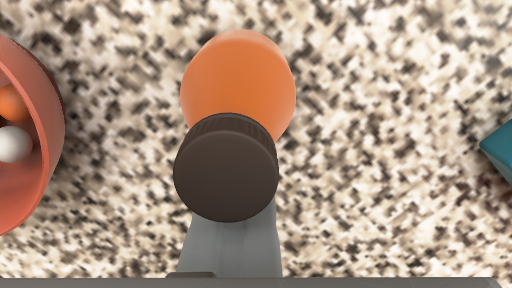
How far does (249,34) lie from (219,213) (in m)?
0.099

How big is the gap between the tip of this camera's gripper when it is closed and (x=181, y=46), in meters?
0.080

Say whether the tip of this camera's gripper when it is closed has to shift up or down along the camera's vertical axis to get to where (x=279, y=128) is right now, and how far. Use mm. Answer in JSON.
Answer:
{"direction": "up", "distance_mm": 20}

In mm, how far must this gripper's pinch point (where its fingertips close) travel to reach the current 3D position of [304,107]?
67

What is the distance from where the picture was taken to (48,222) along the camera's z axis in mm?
239

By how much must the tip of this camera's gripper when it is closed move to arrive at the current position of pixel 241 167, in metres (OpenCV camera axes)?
(0.003, -0.009, -0.068)

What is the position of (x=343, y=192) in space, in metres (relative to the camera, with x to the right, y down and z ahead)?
(0.054, 0.030, 0.230)

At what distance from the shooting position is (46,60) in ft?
0.650

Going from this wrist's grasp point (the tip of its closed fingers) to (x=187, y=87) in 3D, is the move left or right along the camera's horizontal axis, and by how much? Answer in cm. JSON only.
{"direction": "left", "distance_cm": 2.0}

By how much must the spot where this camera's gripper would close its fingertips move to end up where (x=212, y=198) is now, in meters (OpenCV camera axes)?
(-0.004, 0.000, -0.065)

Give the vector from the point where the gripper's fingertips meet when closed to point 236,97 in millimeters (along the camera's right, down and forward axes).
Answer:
(1, -30, -43)

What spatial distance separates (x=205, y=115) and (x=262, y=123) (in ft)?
0.060

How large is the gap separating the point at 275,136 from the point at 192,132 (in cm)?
4.1

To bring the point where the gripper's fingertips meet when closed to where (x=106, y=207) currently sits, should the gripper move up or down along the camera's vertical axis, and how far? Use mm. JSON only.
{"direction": "down", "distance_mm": 25}

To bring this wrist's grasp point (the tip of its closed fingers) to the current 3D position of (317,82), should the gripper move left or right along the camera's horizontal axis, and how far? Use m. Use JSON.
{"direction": "right", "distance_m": 0.041}

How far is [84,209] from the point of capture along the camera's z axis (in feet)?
0.771

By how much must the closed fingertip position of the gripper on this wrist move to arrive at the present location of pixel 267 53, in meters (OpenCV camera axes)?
(0.012, -0.052, -0.012)

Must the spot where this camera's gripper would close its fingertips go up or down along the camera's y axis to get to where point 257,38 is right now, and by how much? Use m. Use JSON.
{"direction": "up", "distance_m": 0.062}

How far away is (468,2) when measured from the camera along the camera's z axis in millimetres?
187

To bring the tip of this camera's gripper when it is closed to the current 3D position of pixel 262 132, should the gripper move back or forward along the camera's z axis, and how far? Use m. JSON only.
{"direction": "back", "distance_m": 0.063}
